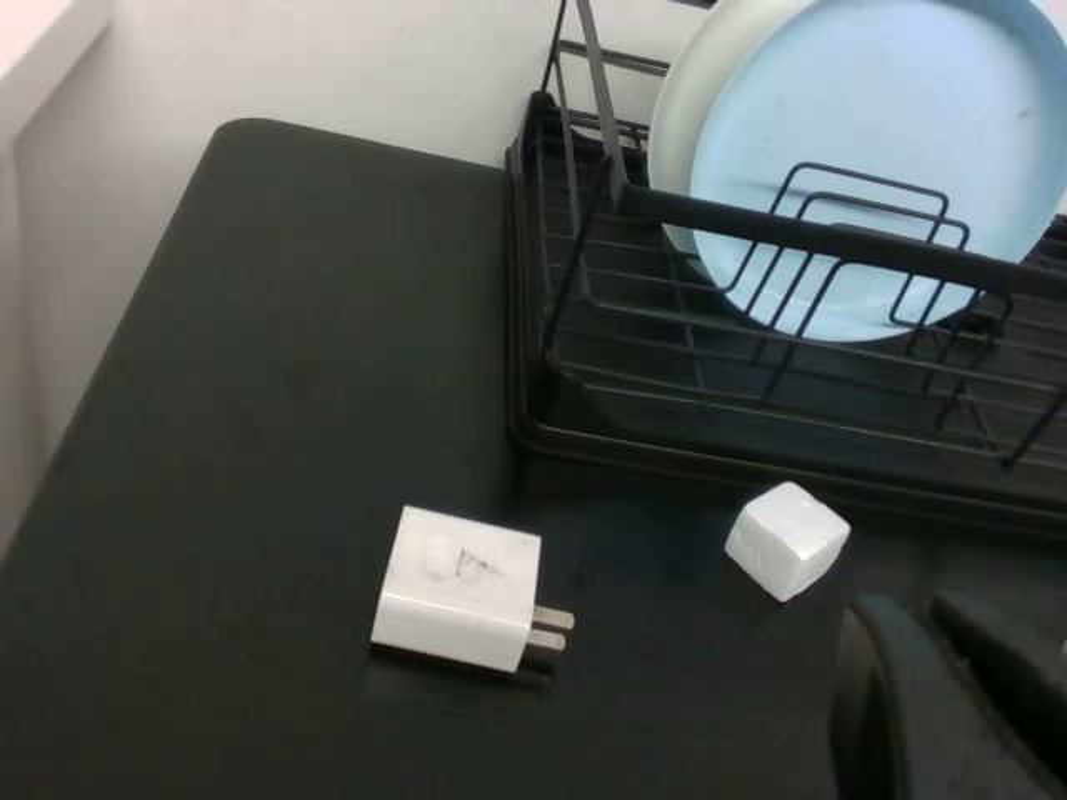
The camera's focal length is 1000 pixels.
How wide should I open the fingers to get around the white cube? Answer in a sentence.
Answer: I'd put it at 1.8 in.
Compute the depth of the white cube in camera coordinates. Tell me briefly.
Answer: About 16.6 in from the camera.
